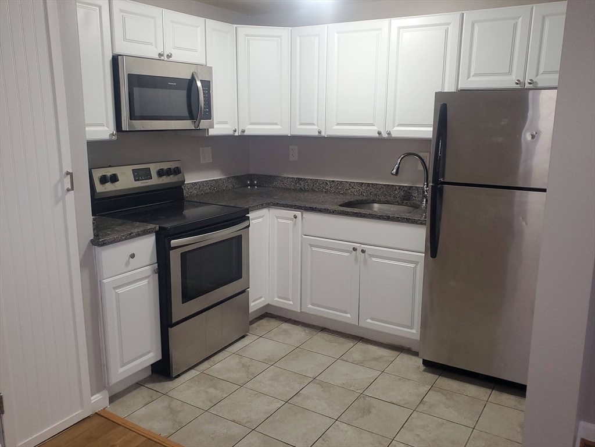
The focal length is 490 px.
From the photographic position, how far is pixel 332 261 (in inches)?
128

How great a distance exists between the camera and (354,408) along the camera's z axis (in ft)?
8.21

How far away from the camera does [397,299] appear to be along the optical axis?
3.04 metres

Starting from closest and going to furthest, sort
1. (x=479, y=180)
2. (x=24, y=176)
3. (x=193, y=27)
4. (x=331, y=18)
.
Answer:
(x=24, y=176) → (x=479, y=180) → (x=193, y=27) → (x=331, y=18)

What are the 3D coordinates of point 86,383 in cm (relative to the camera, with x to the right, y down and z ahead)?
(-101, 77, 235)

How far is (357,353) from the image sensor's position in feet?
10.2

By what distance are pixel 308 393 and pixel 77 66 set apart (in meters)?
1.96

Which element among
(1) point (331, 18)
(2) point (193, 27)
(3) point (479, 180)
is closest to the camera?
(3) point (479, 180)

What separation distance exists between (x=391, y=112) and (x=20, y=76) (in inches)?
80.9

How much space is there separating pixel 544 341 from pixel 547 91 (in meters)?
1.19

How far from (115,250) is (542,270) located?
1.87m

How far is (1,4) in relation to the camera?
1.84m

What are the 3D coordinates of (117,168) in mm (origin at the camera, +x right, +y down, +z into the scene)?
(-1069, -325, 2906)

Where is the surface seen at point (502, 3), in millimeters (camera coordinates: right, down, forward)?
(1244, -1332, 2971)

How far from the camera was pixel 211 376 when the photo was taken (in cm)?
279

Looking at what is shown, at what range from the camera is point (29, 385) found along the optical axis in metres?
2.12

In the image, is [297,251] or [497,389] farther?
[297,251]

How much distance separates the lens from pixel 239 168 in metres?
4.05

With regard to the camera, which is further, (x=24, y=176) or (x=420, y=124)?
(x=420, y=124)

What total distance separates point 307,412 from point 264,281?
116 cm

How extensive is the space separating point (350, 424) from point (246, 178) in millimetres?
2285

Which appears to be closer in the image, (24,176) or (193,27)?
(24,176)

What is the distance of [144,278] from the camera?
2539mm
